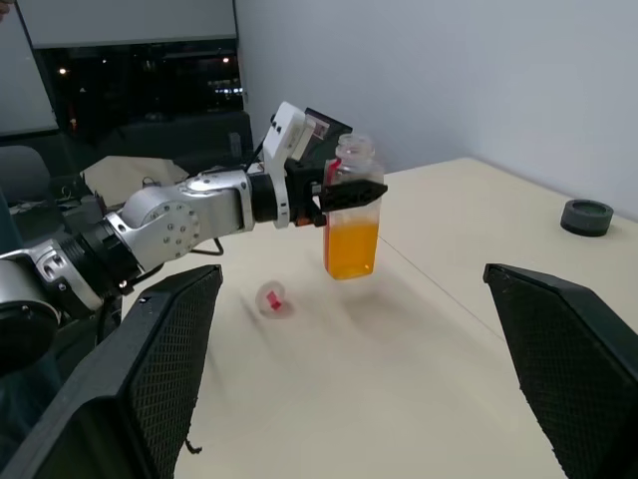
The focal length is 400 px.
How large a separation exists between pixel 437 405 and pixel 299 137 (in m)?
0.277

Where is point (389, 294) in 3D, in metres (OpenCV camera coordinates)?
(0.090, 0.069, 0.496)

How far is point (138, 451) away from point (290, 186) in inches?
13.23

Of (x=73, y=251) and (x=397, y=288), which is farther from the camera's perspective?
(x=397, y=288)

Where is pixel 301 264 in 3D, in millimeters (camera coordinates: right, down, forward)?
(-23, 35, 558)

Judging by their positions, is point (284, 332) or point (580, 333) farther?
point (284, 332)

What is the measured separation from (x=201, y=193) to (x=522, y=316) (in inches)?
12.12

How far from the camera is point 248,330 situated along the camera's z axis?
447mm

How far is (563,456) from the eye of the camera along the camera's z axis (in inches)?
2.86

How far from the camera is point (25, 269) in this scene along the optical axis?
11.40 inches

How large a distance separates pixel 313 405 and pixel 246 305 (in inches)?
6.46

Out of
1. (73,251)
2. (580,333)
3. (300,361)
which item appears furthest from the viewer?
(300,361)

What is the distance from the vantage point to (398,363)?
0.401 m

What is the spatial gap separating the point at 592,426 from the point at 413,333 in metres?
0.384

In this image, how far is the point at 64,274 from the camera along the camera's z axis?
0.961 feet

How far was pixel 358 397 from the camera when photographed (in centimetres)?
36.8

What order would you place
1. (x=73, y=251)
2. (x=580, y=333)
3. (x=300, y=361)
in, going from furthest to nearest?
(x=300, y=361), (x=73, y=251), (x=580, y=333)

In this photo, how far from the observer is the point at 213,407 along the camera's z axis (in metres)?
0.359

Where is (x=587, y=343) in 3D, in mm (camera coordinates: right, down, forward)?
(46, 17, 66)

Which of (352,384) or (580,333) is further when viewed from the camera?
(352,384)

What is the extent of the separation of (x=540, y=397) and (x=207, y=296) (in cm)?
7.5

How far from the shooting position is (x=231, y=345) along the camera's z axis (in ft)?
1.401

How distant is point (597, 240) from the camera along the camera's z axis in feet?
1.909
